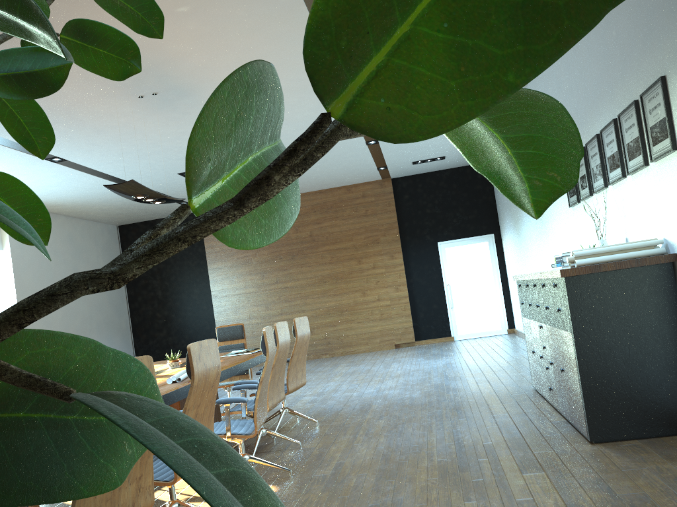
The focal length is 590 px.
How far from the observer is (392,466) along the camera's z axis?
166 inches

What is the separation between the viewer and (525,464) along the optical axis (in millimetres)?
3842

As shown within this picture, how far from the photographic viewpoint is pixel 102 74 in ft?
4.24

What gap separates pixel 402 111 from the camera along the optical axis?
324 mm

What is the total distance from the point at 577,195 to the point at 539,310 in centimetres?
159

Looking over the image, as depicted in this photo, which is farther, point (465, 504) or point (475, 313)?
point (475, 313)

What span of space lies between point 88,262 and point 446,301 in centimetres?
771

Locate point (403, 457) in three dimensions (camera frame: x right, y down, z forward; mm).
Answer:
(490, 1332, 4410)

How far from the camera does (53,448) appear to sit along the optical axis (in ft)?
1.27

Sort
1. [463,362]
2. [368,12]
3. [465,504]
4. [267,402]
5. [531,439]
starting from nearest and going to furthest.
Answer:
[368,12] → [465,504] → [531,439] → [267,402] → [463,362]

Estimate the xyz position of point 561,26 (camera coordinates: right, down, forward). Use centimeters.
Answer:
(11, -12, 28)

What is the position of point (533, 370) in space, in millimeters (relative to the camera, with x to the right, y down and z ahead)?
(2026, 940, 6096)

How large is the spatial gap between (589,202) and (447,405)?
248cm

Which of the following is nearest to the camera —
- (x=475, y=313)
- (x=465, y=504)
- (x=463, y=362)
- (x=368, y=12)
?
(x=368, y=12)

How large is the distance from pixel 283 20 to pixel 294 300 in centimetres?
846

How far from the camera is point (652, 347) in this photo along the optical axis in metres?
4.00

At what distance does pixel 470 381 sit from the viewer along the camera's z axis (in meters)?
7.26

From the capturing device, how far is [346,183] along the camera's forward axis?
41.6 ft

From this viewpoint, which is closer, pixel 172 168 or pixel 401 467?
pixel 401 467

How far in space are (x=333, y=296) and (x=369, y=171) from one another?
2880mm

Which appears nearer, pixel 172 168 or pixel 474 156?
pixel 474 156

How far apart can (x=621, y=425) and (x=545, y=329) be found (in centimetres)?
122

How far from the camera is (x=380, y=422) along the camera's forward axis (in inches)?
225
